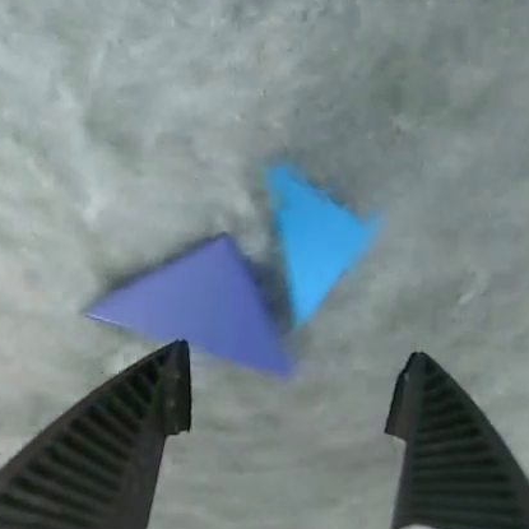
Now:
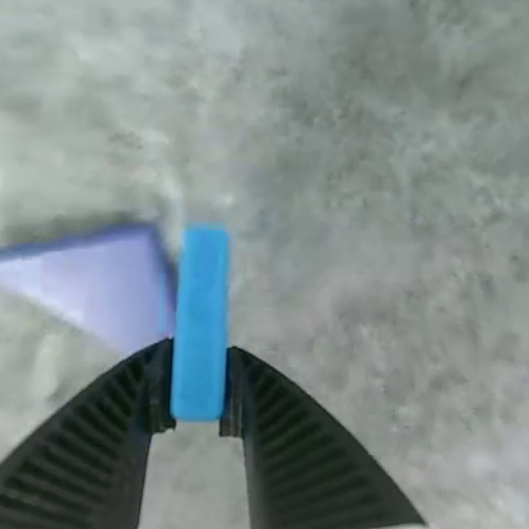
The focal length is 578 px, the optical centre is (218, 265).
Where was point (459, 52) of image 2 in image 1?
[463, 82]
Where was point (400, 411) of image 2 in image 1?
hidden
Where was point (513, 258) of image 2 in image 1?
[519, 251]
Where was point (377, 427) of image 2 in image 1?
hidden
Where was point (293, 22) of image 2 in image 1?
[335, 61]
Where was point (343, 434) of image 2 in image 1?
on the gripper
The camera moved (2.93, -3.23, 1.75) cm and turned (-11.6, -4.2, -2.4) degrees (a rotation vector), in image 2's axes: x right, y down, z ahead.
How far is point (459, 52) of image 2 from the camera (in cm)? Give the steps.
Match in image 1: (463, 82)
Lens distortion: small
With the camera's turn undone = (463, 82) rotated by (11.6, 4.2, 2.4) degrees = (552, -54)
Disparity in y = -54 - 52 = -106 px
Pixels from centre = -54 - 265 = -319 px
Depth = (focal length · move down - pixels from centre · move ahead) / disparity = (578 · (-3.23) - (-319) · 1.75) / (-106) = (-1866.94 - (-558.25)) / (-106) = -1308.69 / (-106) = 12.3 cm
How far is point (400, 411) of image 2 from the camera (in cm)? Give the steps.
Match in image 1: hidden, so can't triangulate
Estimated depth ≈ 17.2 cm
